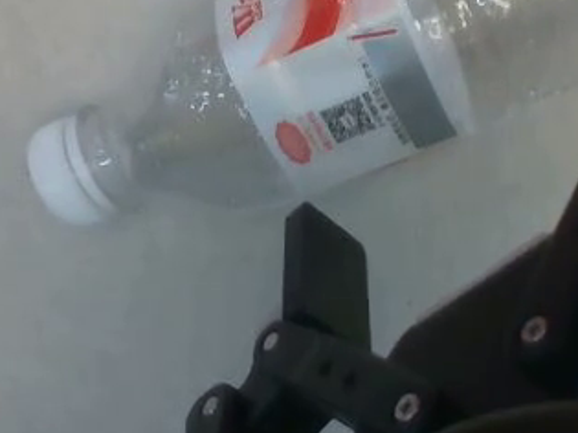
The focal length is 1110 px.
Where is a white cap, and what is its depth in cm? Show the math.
Pixel: (72, 195)
Edge pixels: (46, 124), (87, 224)
Size in the image = √((87 − 46)² + (224 − 124)²) = 108 px
True size ≈ 3.1 cm
Depth = focal length × true size ÷ size in the image = 1110 × 3.1 ÷ 108 = 31.9 cm
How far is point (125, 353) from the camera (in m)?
0.41
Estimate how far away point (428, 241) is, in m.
0.38
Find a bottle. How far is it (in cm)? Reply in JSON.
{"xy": [463, 0], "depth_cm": 26.8}
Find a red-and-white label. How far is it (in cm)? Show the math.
Pixel: (325, 66)
Edge pixels: (240, 92), (406, 26)
Size in the image = √((406 − 240)² + (92 − 26)²) = 179 px
True size ≈ 4.5 cm
Depth = focal length × true size ÷ size in the image = 1110 × 4.5 ÷ 179 = 27.9 cm
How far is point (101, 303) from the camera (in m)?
0.40
